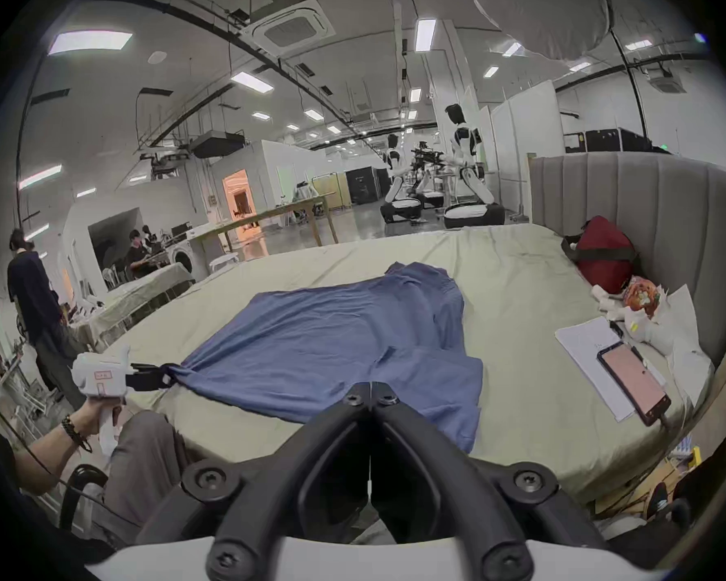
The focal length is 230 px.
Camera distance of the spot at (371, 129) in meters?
around 7.49 metres
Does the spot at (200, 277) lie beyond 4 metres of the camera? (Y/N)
N
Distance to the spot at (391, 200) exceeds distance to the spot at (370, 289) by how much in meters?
around 3.21 metres
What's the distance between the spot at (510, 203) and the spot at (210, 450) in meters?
around 4.13 metres
